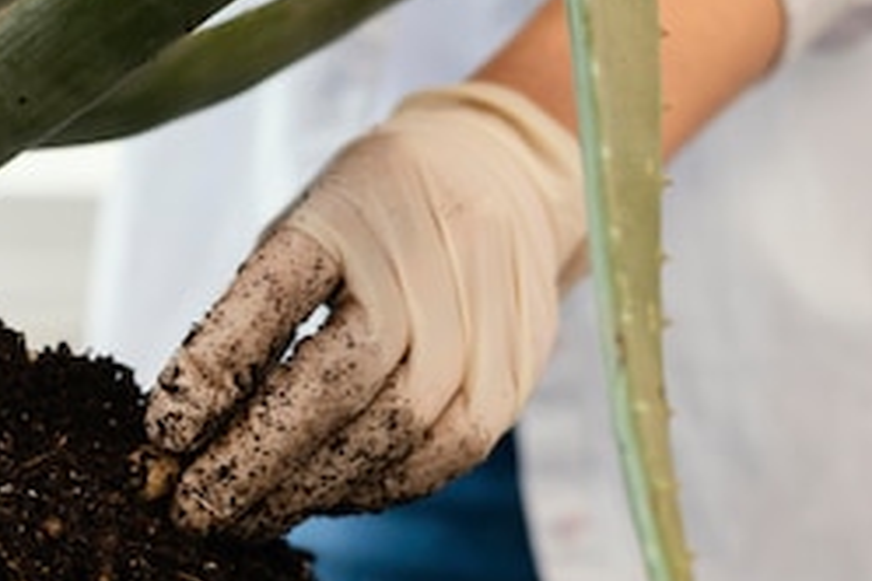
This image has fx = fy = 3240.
[request] Do you know how wide the soil-covered glove at [390, 313] is in meters?
[reply] 0.083
[request] Tell me how far into the scene the soil-covered glove at [390, 313] sits, measured from the camera. (in meters)
[reply] 0.863
